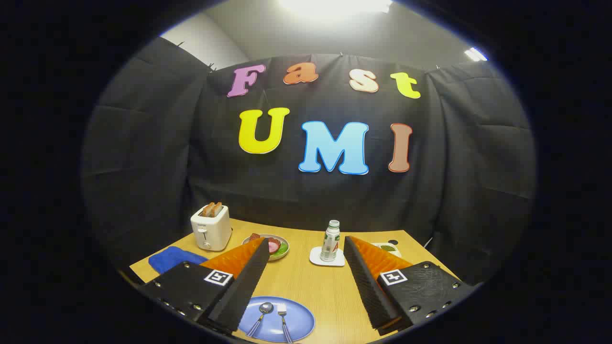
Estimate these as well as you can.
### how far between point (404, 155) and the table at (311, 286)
approximately 30.9 inches

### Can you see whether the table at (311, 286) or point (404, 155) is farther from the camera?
point (404, 155)

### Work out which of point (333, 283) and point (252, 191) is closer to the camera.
point (333, 283)

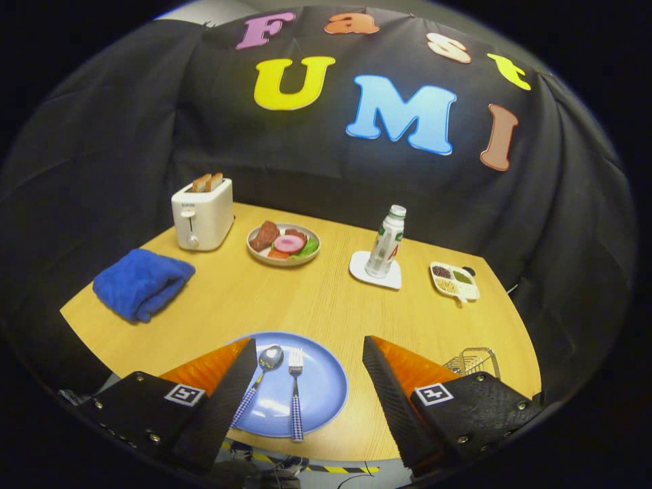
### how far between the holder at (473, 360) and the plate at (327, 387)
approximately 11.9 inches

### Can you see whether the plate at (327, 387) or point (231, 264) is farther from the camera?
point (231, 264)

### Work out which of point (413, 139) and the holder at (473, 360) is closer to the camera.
the holder at (473, 360)

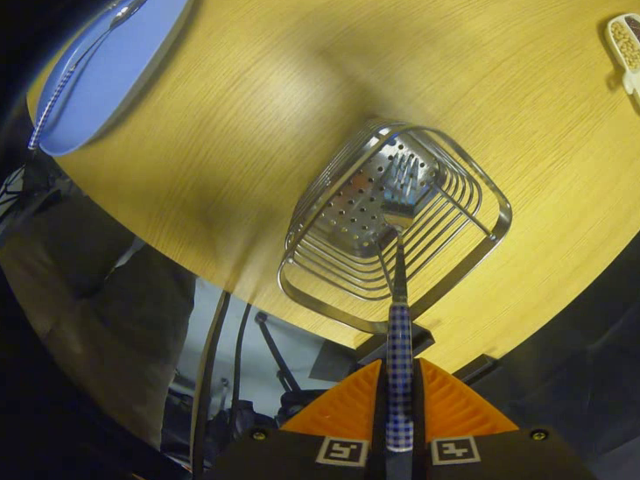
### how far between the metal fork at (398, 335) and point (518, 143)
approximately 7.6 inches

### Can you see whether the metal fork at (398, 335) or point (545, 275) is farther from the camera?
point (545, 275)

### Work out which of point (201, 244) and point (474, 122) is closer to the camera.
point (474, 122)

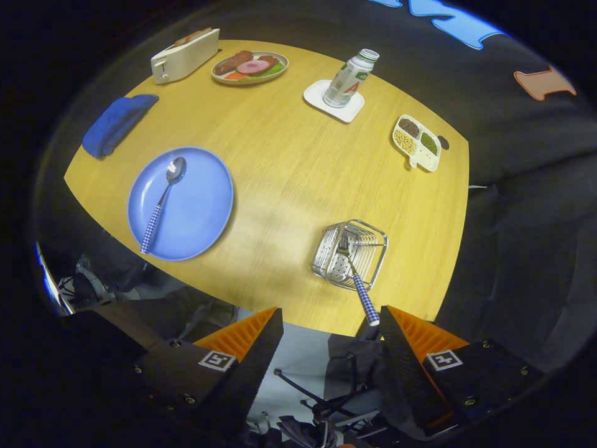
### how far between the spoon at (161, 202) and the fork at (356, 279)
approximately 13.4 inches

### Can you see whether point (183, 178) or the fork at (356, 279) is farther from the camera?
point (183, 178)

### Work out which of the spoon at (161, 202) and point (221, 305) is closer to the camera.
the spoon at (161, 202)

